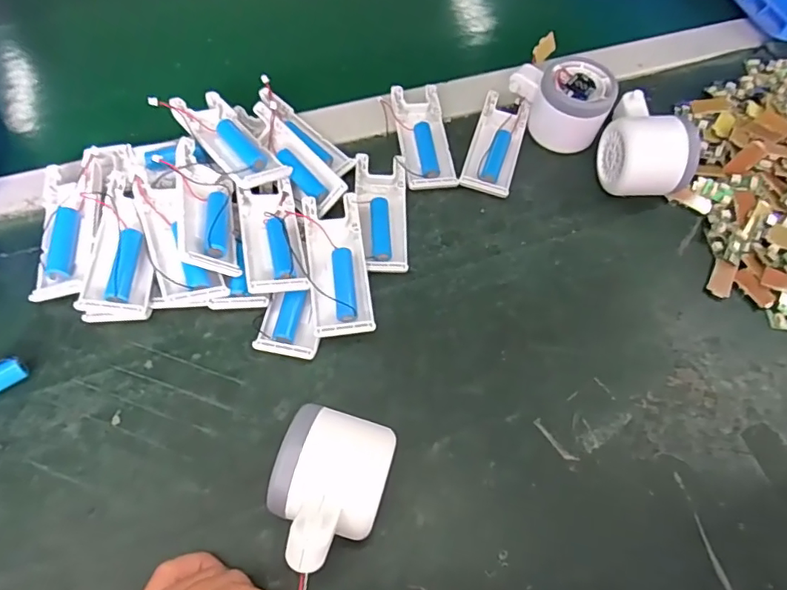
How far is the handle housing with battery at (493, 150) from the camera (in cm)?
43.8
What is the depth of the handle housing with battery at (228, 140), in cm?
39.4
